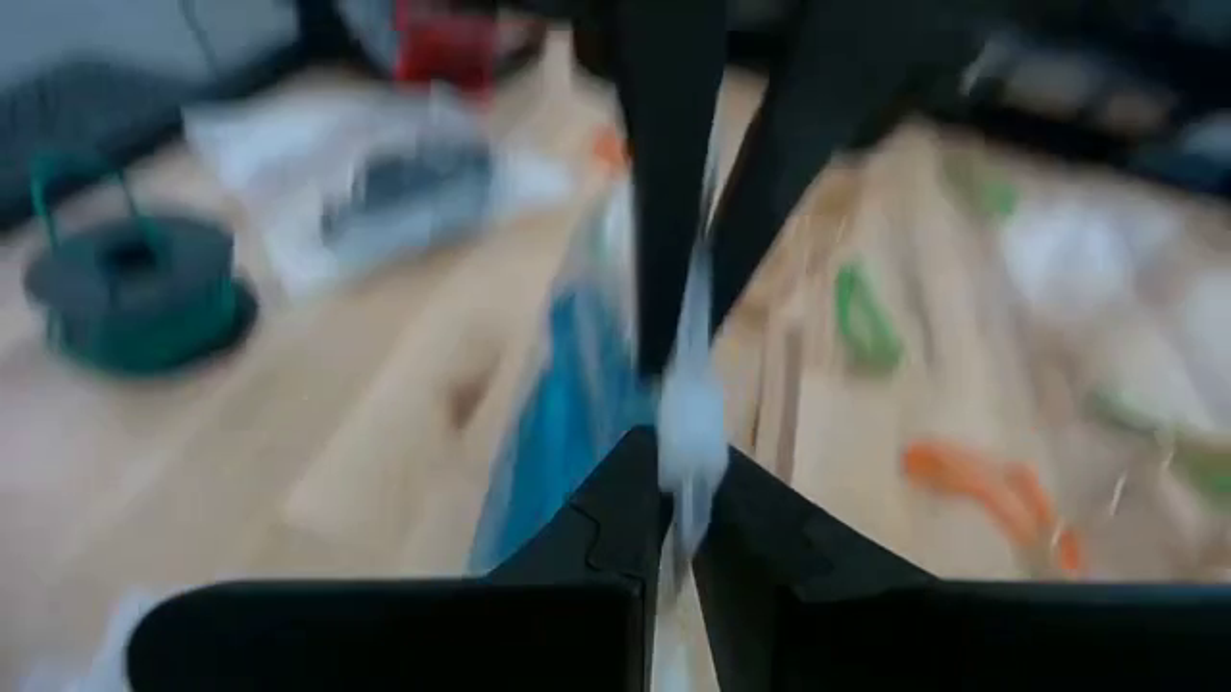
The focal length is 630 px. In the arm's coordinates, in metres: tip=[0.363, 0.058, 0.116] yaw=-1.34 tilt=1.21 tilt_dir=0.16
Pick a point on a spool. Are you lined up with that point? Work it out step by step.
Spool: pixel (147, 304)
Going straight down, the gripper lands: below the picture
Offset right in the picture ≈ -0.170 m
Offset up in the picture ≈ 0.110 m
Picture right, in the arm's axes = (cos(yaw), sin(yaw)) = (cos(-1.34), sin(-1.34)) = (0.229, -0.973)
Picture up, in the arm's axes = (-sin(yaw), cos(yaw)) = (0.973, 0.229)
Move = offset right × picture right + offset up × picture up = -0.170 × (0.229, -0.973) + 0.110 × (0.973, 0.229) = (0.068, 0.191) m
Goal = tip + move = (0.363, 0.058) + (0.068, 0.191) = (0.431, 0.249) m
Length of the move = √(0.068² + 0.191²) = 0.203 m
Lined up (within 0.02 m)? 0.203 ≥ 0.02, so no
